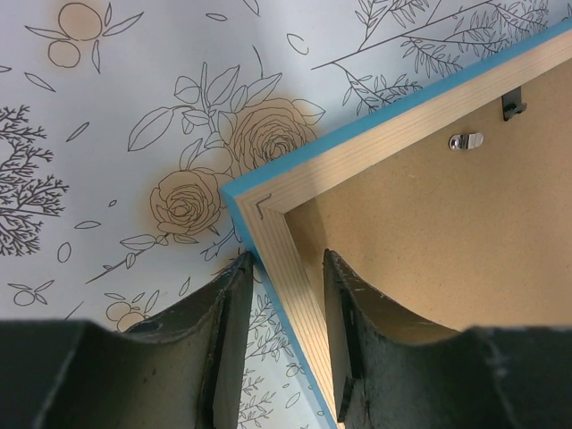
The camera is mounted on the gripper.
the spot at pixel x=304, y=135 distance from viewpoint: 149 millimeters
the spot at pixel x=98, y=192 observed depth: 121 millimeters
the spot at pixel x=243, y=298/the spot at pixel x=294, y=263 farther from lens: The spot at pixel x=294, y=263
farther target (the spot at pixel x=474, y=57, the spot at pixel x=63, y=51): The spot at pixel x=474, y=57
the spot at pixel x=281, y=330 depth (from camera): 170 millimeters
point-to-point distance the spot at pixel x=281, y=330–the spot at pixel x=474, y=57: 170 millimeters
